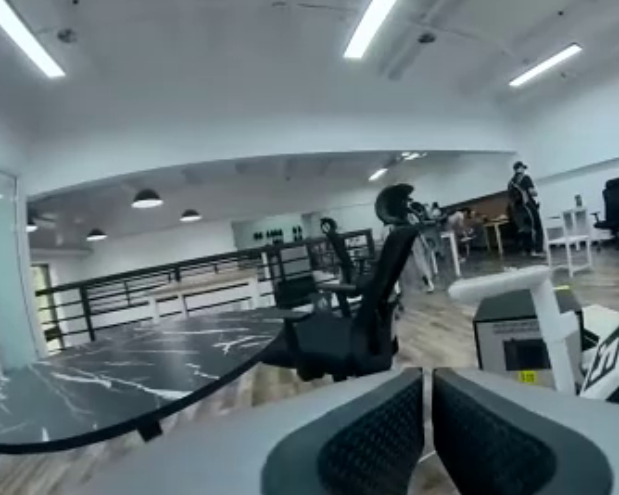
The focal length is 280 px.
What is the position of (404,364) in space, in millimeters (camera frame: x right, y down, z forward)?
(578, 780, 1698)

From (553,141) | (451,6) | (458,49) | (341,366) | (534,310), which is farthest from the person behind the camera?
(553,141)

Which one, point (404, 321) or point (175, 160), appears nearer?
point (404, 321)

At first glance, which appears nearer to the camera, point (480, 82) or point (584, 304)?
point (584, 304)

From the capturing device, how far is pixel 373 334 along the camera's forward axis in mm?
1116

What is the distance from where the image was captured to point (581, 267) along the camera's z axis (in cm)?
216.8

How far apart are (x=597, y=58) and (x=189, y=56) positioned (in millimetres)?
6001

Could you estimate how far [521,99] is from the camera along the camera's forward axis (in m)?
3.89

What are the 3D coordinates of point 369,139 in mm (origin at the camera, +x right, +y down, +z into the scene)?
(793, -1553, 3831)

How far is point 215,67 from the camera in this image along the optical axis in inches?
138.45

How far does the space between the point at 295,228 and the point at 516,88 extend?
4804 mm

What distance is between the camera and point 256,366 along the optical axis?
2.36 meters

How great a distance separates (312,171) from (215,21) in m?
2.76

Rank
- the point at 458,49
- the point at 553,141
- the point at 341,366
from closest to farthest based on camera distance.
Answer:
the point at 341,366
the point at 458,49
the point at 553,141

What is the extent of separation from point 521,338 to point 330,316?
1037 millimetres

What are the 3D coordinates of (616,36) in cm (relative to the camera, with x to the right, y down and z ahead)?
(388.7, -309.0, 167.6)

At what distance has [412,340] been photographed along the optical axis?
2.05 m

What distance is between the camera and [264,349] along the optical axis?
52.2 centimetres

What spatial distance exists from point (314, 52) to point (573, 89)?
4311 mm

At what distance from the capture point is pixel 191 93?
137.06 inches

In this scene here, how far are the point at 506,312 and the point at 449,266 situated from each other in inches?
152.83

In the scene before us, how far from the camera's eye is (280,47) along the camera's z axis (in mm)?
3405

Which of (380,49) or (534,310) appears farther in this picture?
(380,49)
